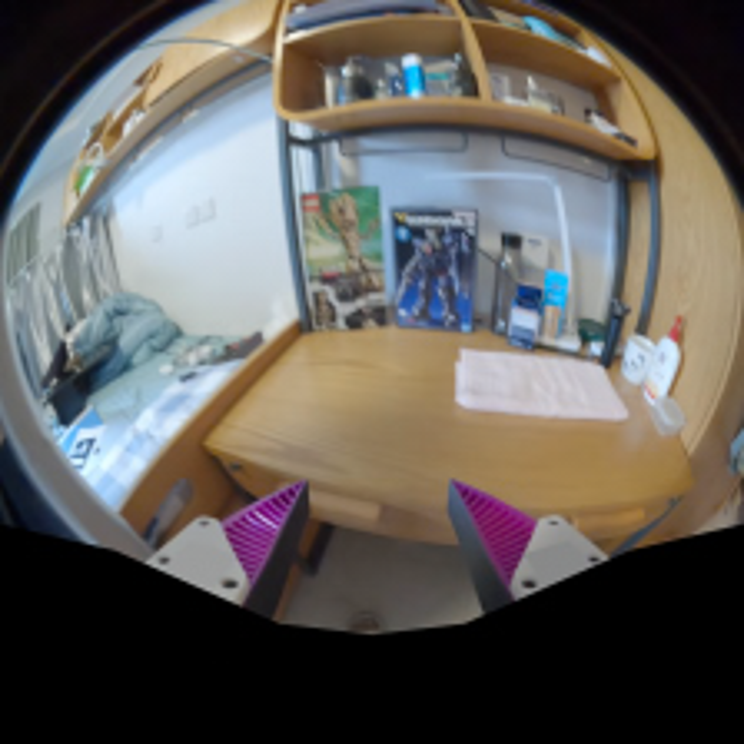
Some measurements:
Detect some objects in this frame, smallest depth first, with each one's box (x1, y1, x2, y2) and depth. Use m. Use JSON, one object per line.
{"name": "pink towel", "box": [455, 349, 628, 422], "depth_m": 0.513}
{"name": "clear plastic container", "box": [492, 232, 521, 335], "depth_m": 0.587}
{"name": "white desk lamp", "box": [428, 173, 581, 352], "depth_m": 0.594}
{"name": "blue robot model box", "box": [392, 209, 478, 332], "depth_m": 0.597}

